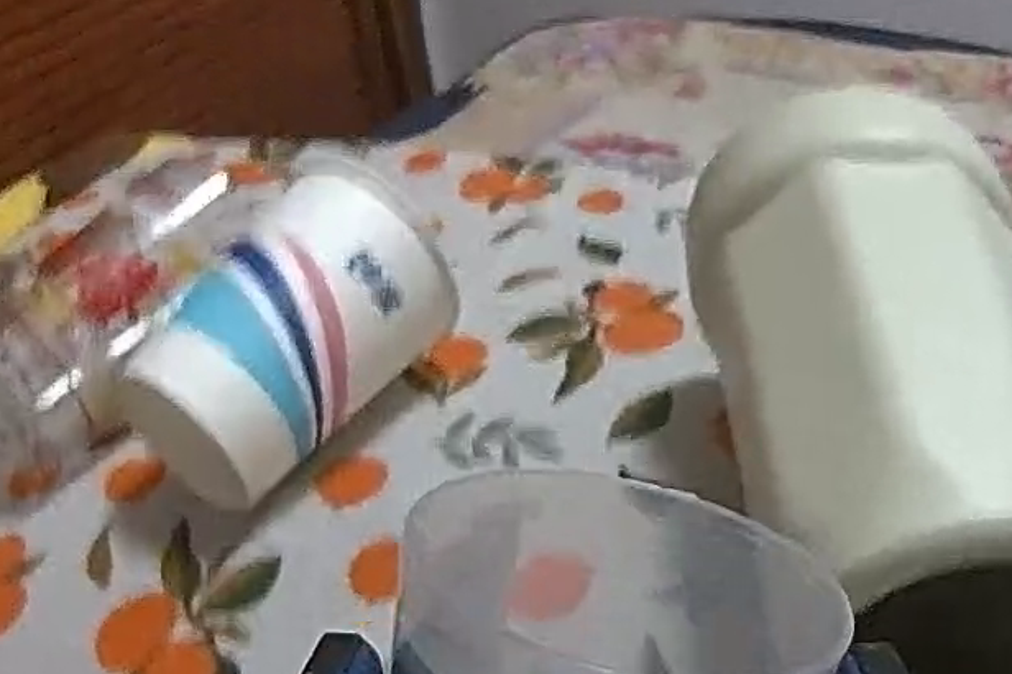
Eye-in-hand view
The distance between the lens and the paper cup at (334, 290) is 26 cm.
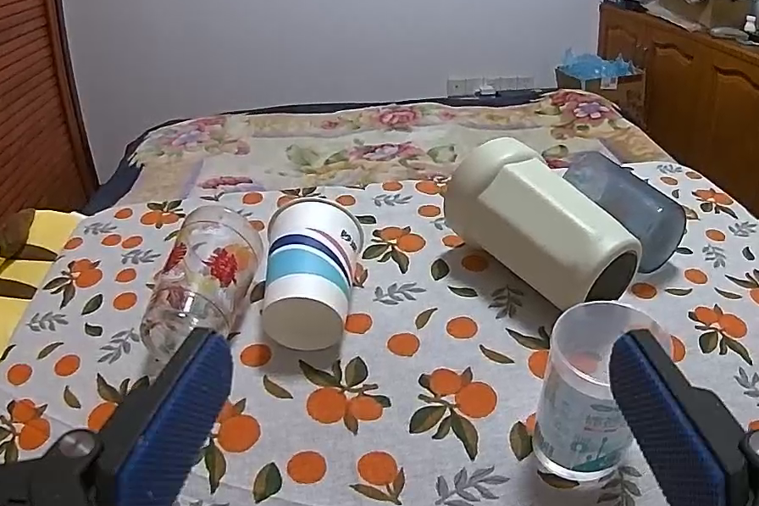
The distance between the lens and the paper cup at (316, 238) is 33 cm.
